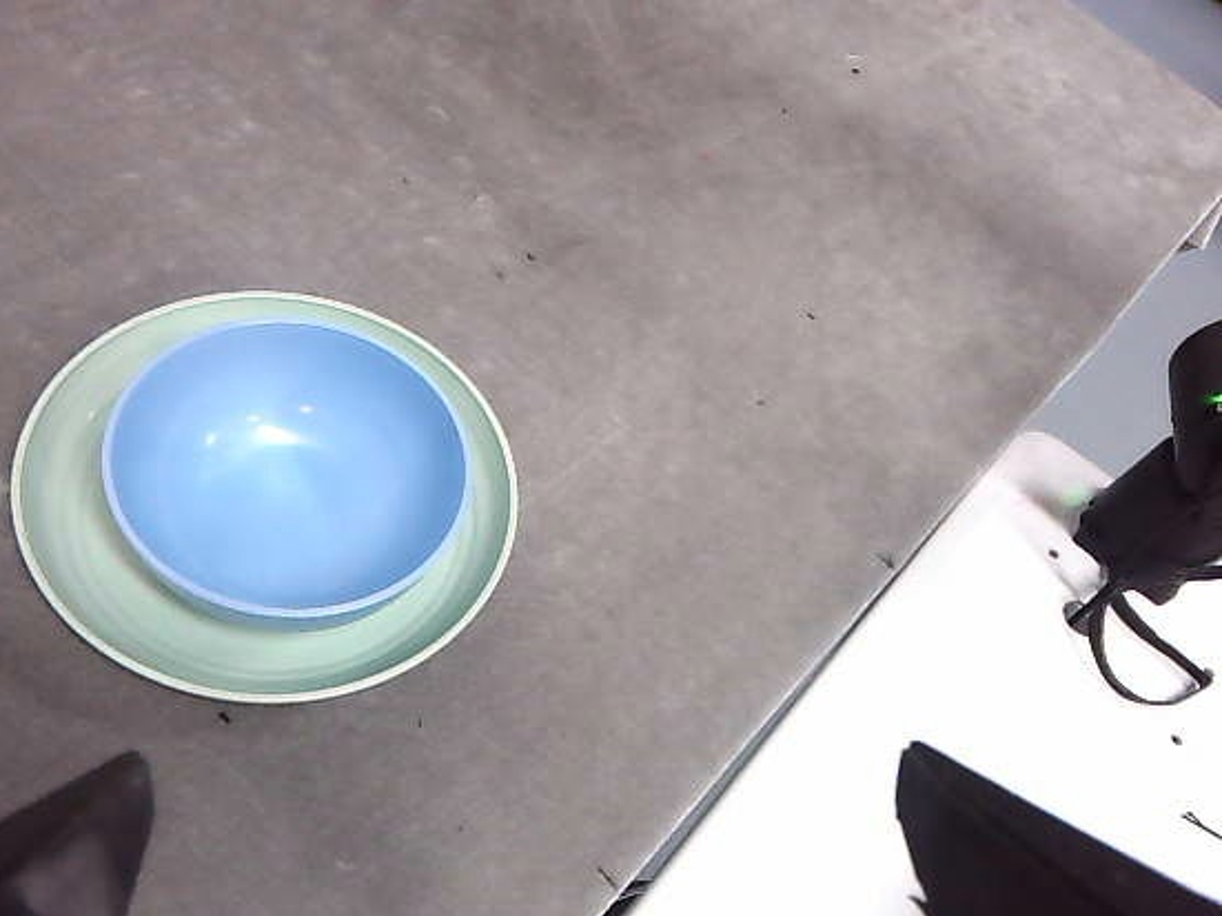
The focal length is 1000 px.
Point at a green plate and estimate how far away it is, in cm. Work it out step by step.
Location: (85, 571)
Edge pixels: (12, 496), (515, 496)
Apparent size = 515 - 12 = 503 px
Physical size ~ 20.1 cm
Distance = focal length * physical size / apparent size = 1000 * 20.1 / 503 = 40.0 cm
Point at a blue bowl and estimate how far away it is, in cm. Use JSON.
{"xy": [287, 464], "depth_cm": 44.0}
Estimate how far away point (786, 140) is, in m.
0.66
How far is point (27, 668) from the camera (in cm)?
37.8
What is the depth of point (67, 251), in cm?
47.9
